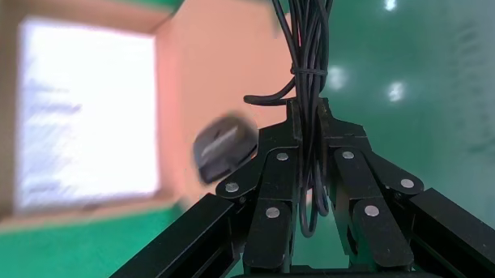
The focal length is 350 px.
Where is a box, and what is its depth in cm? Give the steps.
Position in the image: (120, 73)
Edge pixels: (131, 213), (143, 3)
Apparent span = √((143 − 131)² + (213 − 3)²) = 210 px
True span ≈ 26.3 cm
Depth = focal length × true span / apparent span = 350 × 26.3 / 210 = 43.8 cm
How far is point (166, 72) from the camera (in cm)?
45.2
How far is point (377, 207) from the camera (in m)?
0.09
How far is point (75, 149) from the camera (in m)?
0.38
